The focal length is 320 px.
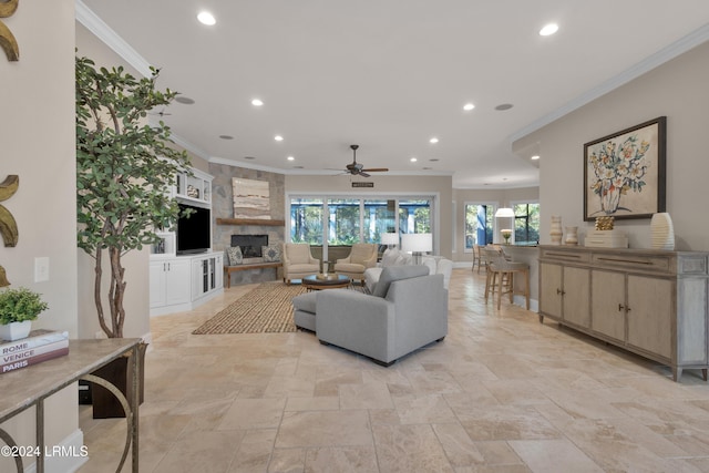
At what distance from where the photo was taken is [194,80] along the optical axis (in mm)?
3457

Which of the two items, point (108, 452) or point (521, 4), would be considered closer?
point (108, 452)

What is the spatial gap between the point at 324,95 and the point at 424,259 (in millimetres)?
2304

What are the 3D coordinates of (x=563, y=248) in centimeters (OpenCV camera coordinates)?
(245, 14, 376)

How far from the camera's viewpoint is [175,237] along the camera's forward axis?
5055mm

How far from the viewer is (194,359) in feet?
9.90

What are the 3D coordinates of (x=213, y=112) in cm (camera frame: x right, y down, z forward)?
(-193, -170, 439)

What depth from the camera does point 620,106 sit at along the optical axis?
3.47 metres

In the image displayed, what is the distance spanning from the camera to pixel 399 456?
5.56 ft

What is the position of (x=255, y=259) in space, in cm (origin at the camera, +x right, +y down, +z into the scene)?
(-234, 55, 758)

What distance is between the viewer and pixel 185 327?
4.07m

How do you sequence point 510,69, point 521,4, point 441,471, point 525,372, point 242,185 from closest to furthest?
point 441,471 < point 521,4 < point 525,372 < point 510,69 < point 242,185

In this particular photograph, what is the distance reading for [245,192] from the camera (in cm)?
742

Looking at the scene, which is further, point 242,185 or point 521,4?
point 242,185

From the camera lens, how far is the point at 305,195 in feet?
27.3

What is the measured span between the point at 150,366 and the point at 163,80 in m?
2.90

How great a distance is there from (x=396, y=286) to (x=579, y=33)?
259 centimetres

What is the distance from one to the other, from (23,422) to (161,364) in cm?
158

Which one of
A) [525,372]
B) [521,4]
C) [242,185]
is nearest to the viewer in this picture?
[521,4]

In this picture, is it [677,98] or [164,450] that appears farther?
[677,98]

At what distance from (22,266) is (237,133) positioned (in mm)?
4341

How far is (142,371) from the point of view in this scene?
2.26 metres

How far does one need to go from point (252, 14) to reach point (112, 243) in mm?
1929
